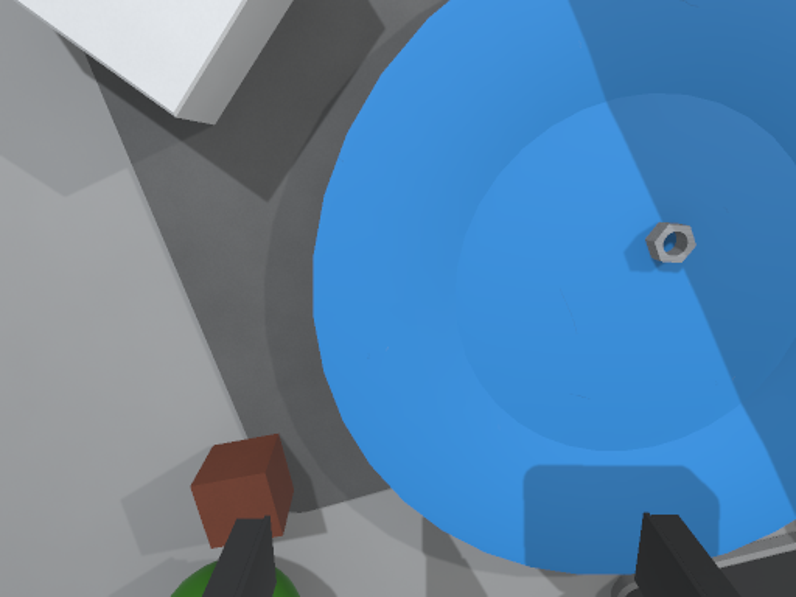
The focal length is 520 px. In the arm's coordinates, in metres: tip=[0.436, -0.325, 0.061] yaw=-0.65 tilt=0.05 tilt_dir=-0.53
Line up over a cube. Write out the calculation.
Cube: pixel (243, 485)
Where the gripper would land: (419, 373)
Gap right in the picture ~ -0.062 m
Gap up in the picture ~ -0.032 m
Picture right, in the arm's axes = (cos(yaw), sin(yaw)) = (cos(-0.65), sin(-0.65)) = (0.796, -0.605)
Picture up, in the arm's axes = (-sin(yaw), cos(yaw)) = (0.605, 0.796)
Move = gap right * picture right + gap up * picture up = -0.062 * (0.796, -0.605) + (-0.032) * (0.605, 0.796) = (-0.069, 0.012) m
Goal = tip + move = (0.436, -0.325) + (-0.069, 0.012) = (0.367, -0.313) m
Distance to move = sqrt((-0.069)**2 + 0.012**2) = 0.070 m
Already lined up (within 0.02 m)? 0.070 >= 0.02, so no
